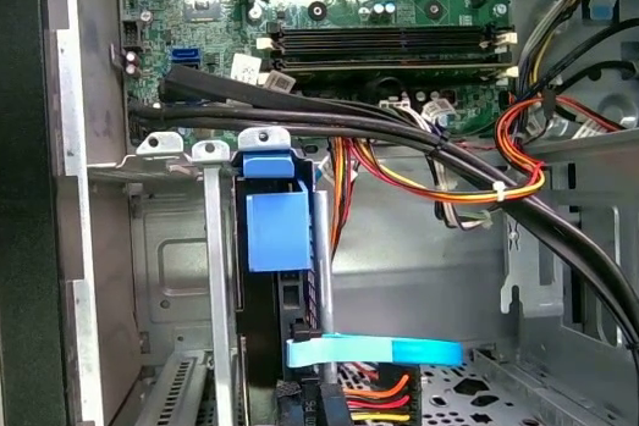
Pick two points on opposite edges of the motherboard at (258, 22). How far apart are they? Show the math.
Real size ≈ 24.3 cm
Edges: (122, 22), (510, 22)
Size in pixels = 510 - 122 = 388 px
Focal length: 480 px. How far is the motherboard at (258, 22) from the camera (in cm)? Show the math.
Distance from the camera = focal length · real size / size in pixels = 480 · 24.3 / 388 = 30.1 cm
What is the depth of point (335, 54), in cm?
29.3
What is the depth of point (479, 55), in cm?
30.0
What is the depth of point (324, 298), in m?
0.171
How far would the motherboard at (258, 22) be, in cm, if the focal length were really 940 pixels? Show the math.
Distance from the camera = focal length · real size / size in pixels = 940 · 24.3 / 388 = 58.9 cm
